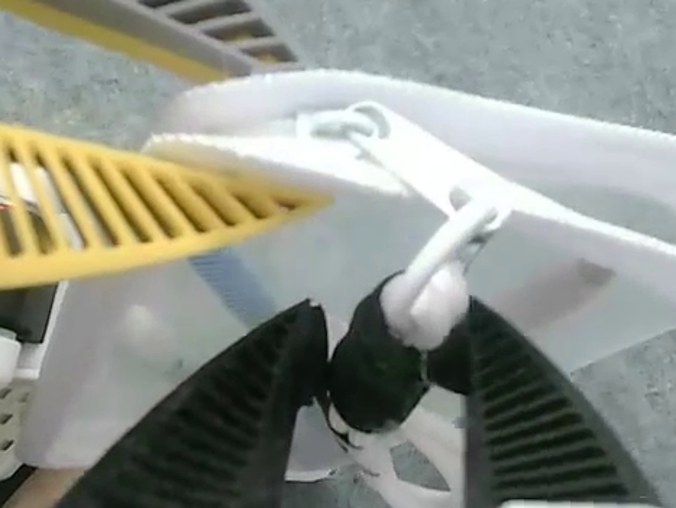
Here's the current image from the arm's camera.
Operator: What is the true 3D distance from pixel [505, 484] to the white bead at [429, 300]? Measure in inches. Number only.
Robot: 1.1
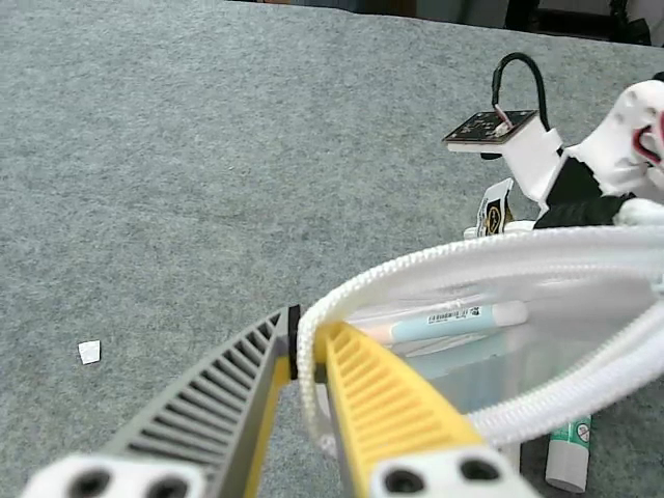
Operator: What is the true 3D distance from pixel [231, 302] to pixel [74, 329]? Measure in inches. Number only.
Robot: 4.2
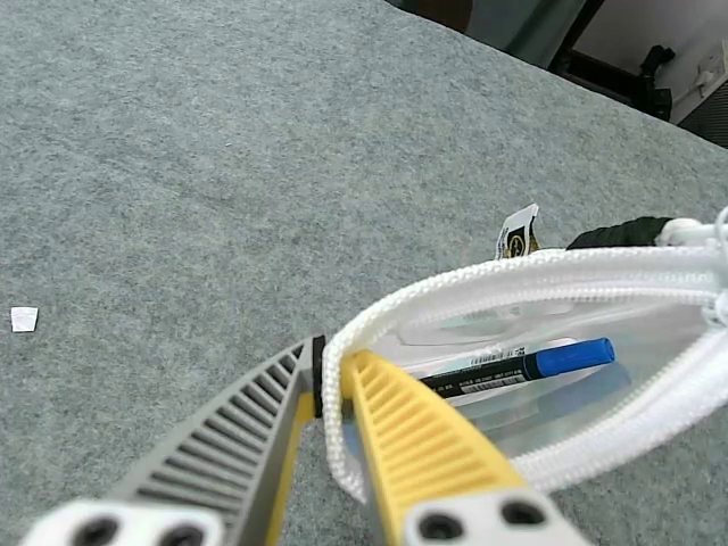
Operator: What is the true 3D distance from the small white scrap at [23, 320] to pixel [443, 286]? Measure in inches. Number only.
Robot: 10.4
